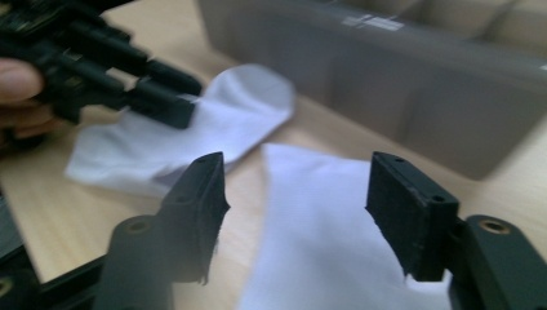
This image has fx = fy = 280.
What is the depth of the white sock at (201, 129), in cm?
20.5
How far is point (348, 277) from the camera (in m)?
0.139
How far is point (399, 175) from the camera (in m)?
0.085
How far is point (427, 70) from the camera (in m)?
0.144
